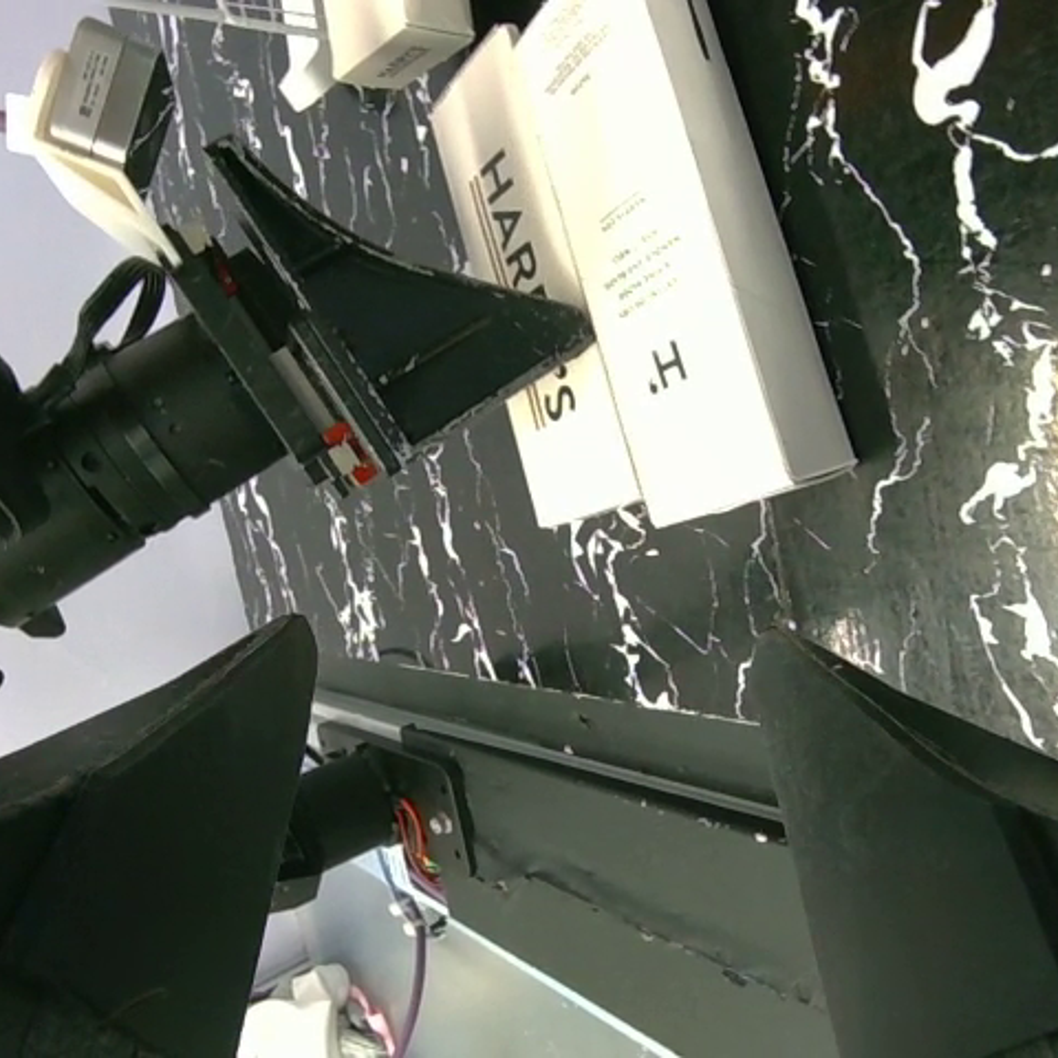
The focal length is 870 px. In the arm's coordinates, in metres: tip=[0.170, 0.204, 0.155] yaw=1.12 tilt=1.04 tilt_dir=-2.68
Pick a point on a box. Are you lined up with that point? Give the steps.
Box: pixel (730, 417)
Where the gripper would land if lowered straight down: (965, 507)
Error right in the picture ≈ -0.051 m
Error up in the picture ≈ 0.022 m
Picture right, in the arm's axes = (cos(yaw), sin(yaw)) = (cos(1.12), sin(1.12)) = (0.436, 0.900)
Picture up, in the arm's axes = (-sin(yaw), cos(yaw)) = (-0.900, 0.436)
Move = error right × picture right + error up × picture up = -0.051 × (0.436, 0.900) + 0.022 × (-0.900, 0.436) = (-0.042, -0.036) m
Target = tip + move = (0.170, 0.204) + (-0.042, -0.036) = (0.128, 0.168) m
Distance to move = √((-0.042)² + (-0.036)²) = 0.055 m
Lined up (within 0.02 m)? 0.055 ≥ 0.02, so no
